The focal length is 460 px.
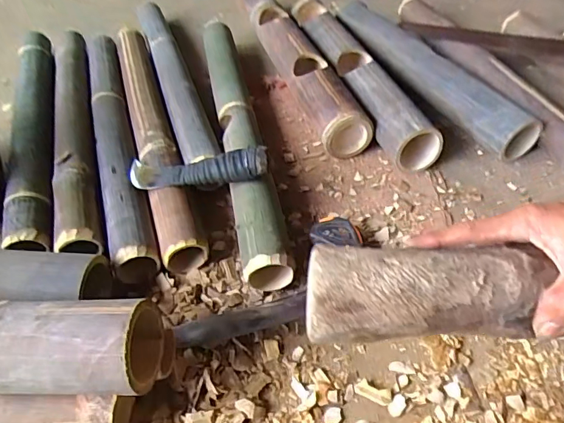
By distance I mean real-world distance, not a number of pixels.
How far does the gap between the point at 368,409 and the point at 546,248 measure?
0.843ft

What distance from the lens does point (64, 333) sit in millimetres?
388

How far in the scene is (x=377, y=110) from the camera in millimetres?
704

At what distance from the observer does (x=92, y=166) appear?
2.250 feet

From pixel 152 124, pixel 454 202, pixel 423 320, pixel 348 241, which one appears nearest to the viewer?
pixel 423 320

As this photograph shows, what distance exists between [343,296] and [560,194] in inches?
19.86

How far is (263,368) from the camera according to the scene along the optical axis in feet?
1.686

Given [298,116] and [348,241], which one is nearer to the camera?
[348,241]

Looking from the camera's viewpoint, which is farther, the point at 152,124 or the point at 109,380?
the point at 152,124

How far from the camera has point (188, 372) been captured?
0.501 m

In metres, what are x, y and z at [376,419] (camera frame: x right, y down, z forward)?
(0.096, 0.210, 0.471)

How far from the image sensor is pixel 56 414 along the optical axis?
41.8cm

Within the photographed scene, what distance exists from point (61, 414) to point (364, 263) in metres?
0.313

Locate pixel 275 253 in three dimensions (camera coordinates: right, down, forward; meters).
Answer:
(-0.008, 0.049, 0.535)

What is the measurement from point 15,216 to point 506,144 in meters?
0.680

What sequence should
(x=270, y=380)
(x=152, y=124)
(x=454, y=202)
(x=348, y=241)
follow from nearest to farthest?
(x=270, y=380) → (x=348, y=241) → (x=454, y=202) → (x=152, y=124)

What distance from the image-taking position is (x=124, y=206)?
606 millimetres

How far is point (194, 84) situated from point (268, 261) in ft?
1.531

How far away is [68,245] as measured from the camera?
57.4cm

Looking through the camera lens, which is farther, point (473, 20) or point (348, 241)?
point (473, 20)

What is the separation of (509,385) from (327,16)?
712 millimetres

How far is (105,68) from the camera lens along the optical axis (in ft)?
2.909

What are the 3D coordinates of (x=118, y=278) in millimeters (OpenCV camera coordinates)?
(-200, 82, 571)
